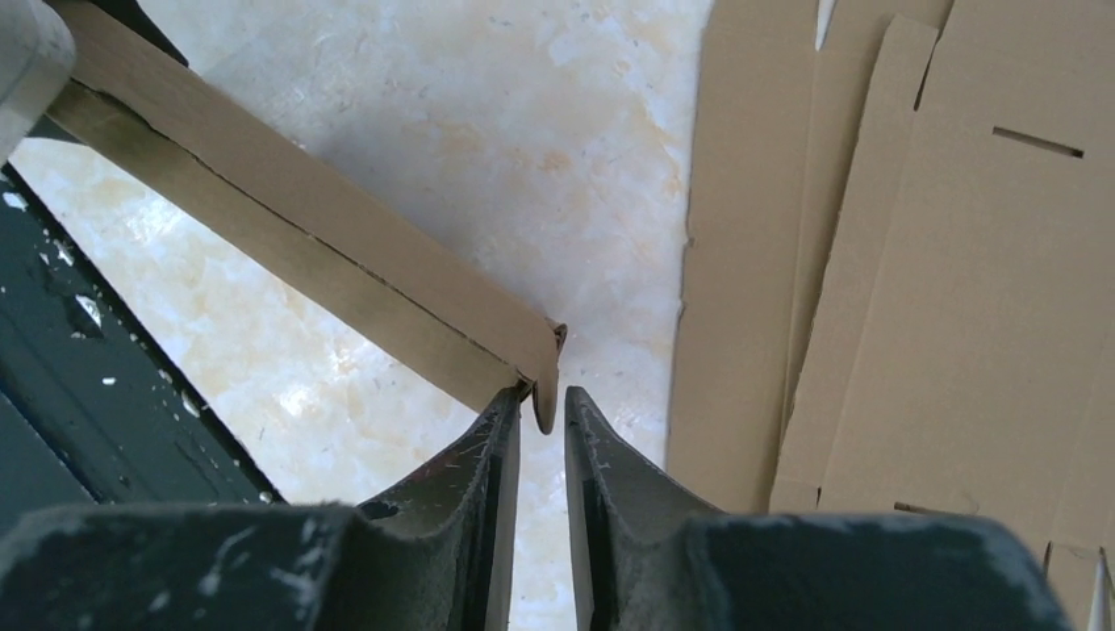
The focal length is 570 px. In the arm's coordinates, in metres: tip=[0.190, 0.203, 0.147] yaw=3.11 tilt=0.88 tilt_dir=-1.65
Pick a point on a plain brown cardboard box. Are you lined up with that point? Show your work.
Plain brown cardboard box: at (137, 105)
Going straight down, the gripper lands at: (540, 393)
Error right in the image ≈ -0.102 m
Error up in the image ≈ 0.074 m
Image right, in the arm's axes = (cos(yaw), sin(yaw)) = (cos(3.11), sin(3.11)) = (-1.000, 0.032)
Image up, in the arm's axes = (-sin(yaw), cos(yaw)) = (-0.032, -1.000)
Move = error right * image right + error up * image up = -0.102 * (-1.000, 0.032) + 0.074 * (-0.032, -1.000) = (0.100, -0.077) m
Goal = tip + move = (0.190, 0.203) + (0.100, -0.077) = (0.290, 0.126) m
Distance to move = sqrt(0.100^2 + (-0.077)^2) = 0.126 m
Lined up (within 0.02 m)? 0.126 >= 0.02, so no
